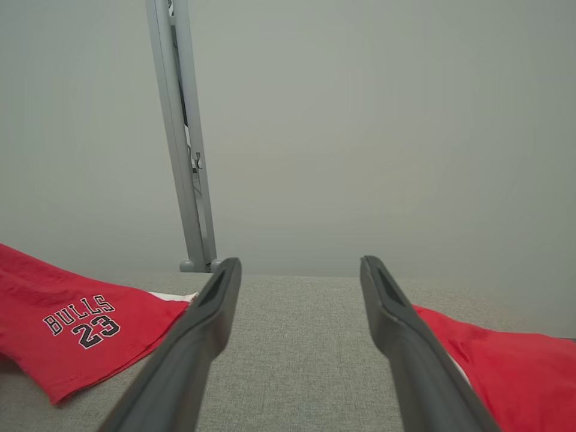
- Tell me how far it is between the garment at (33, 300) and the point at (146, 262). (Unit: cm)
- approximately 46.8 centimeters
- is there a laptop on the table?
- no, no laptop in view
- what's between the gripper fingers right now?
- nothing, they're open
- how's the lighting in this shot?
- The lighting is soft and fairly even, with no harsh glare.
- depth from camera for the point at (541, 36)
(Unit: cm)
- approximately 49.6 centimeters
